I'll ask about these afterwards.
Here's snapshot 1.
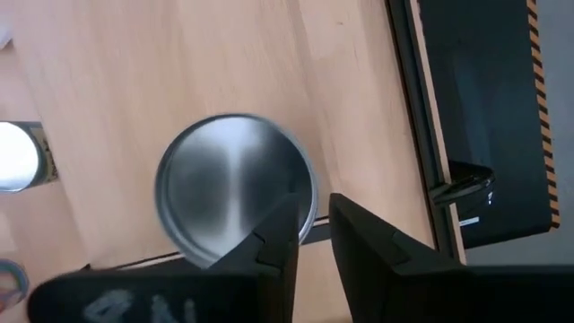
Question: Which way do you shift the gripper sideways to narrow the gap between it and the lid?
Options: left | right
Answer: left

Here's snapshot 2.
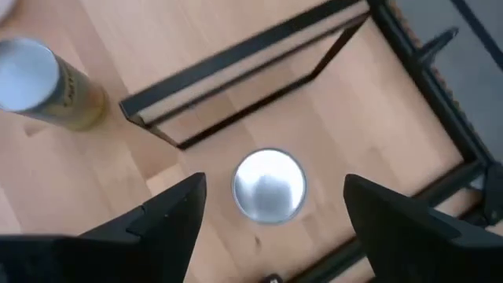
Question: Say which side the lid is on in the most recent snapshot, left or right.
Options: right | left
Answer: left

